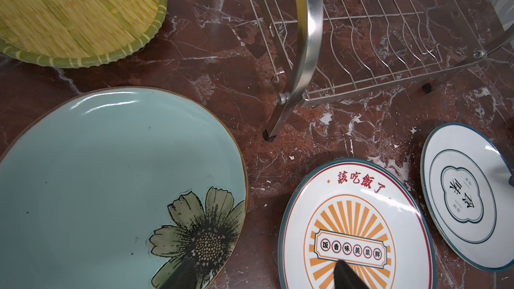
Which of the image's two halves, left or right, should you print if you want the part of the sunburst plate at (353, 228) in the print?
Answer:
right
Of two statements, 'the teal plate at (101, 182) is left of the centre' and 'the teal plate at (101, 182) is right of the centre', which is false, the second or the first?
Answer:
the second
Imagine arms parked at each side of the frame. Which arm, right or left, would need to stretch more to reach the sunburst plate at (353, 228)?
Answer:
left
